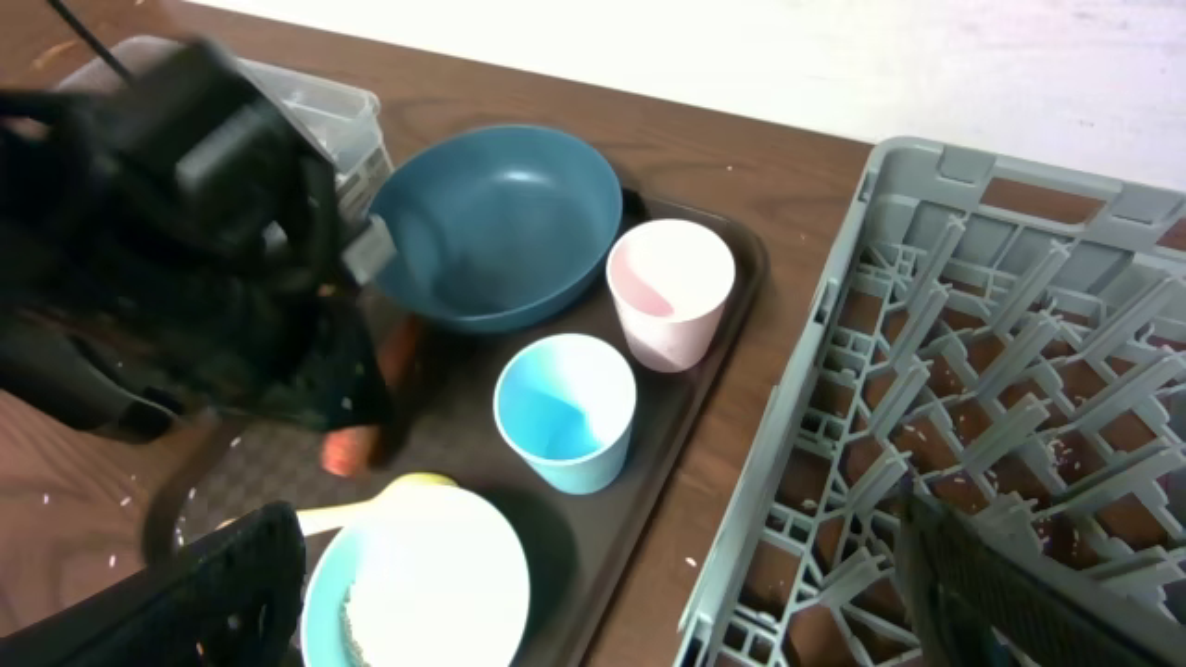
### Express the location of the cup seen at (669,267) relative to the camera as a 3D vector in inches, with the axes being x right, y down, z forward.
2.1, -1.6, 15.3

